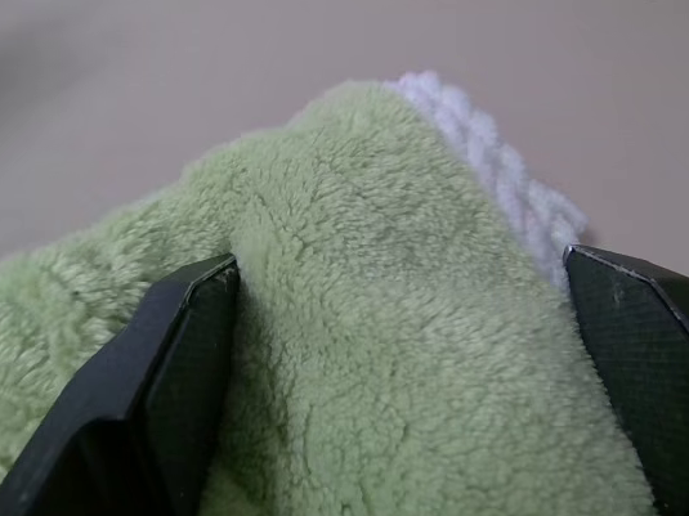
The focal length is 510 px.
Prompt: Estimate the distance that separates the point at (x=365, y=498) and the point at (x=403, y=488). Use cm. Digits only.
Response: 0.6

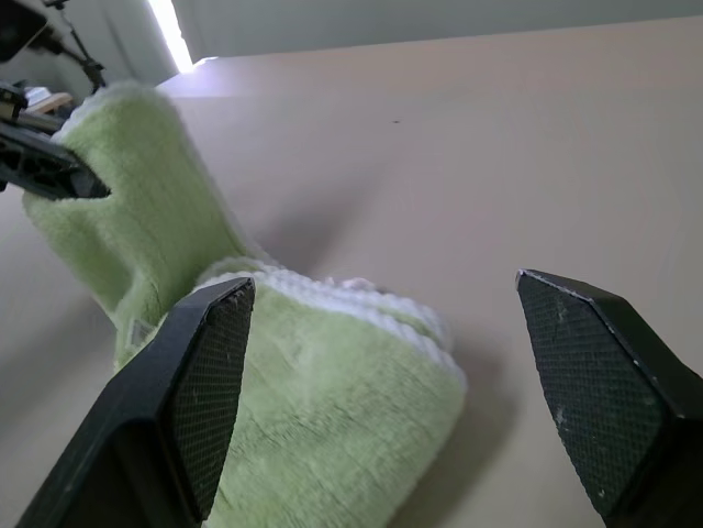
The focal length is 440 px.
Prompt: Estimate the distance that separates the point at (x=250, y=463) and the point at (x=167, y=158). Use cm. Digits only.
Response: 15.9

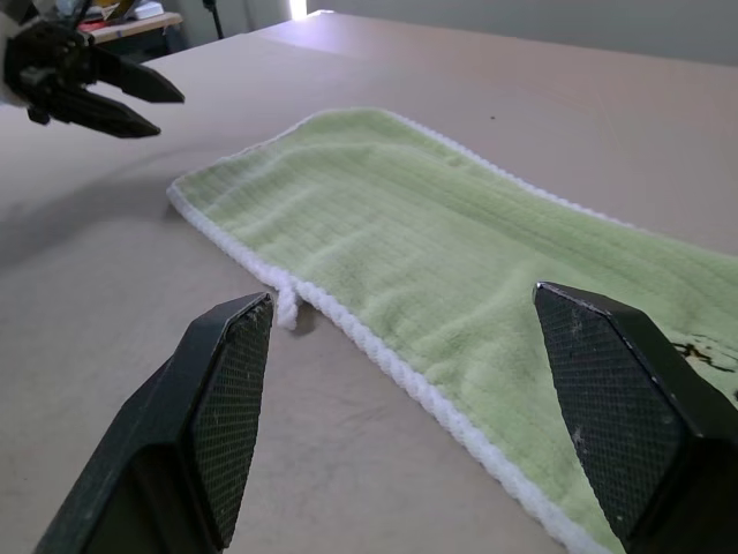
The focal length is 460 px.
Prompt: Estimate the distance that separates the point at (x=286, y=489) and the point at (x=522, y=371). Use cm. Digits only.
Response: 11.2

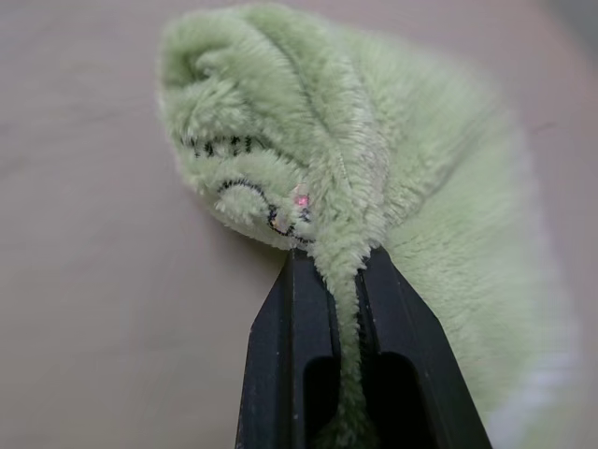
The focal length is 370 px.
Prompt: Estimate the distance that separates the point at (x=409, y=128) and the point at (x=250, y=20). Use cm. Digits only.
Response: 4.9

